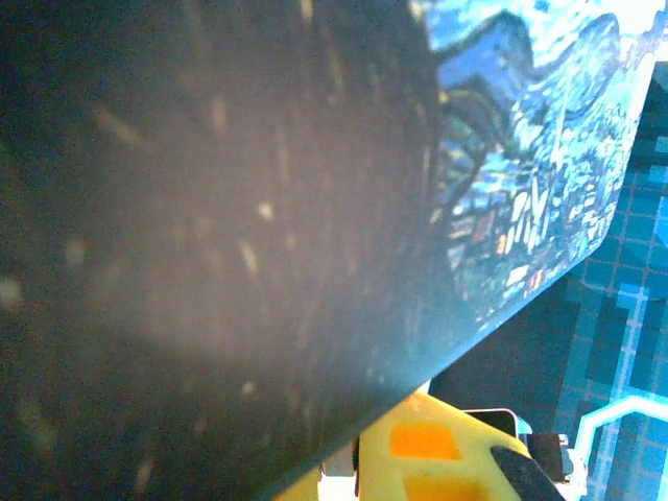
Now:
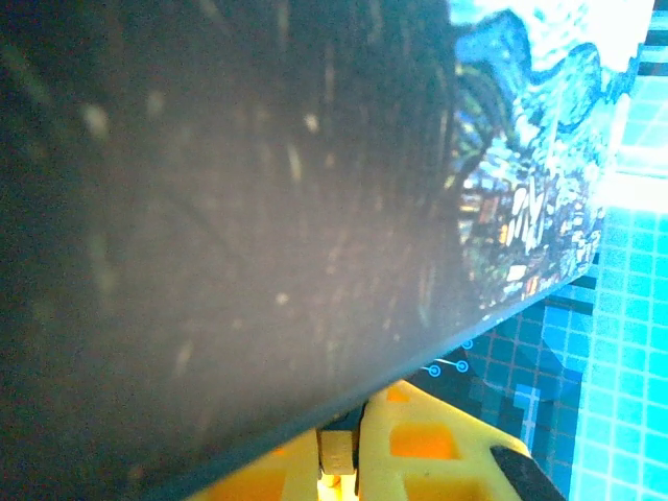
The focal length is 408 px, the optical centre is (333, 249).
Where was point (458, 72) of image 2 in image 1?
moved
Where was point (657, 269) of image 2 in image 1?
out of view
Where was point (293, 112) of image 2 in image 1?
moved
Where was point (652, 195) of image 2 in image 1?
out of view
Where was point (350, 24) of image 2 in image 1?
moved
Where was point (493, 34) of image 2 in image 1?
moved
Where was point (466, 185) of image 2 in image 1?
moved
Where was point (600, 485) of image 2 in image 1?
out of view
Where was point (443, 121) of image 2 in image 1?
moved
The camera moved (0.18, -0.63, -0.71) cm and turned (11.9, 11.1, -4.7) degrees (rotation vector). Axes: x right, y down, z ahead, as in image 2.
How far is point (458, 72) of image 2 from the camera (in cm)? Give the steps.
Same point in image 1: it moved, so can't triangulate
Depth: about 5.2 cm
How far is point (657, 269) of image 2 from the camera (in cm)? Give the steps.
Same point in image 1: out of view, so can't triangulate
Depth: about 62.4 cm
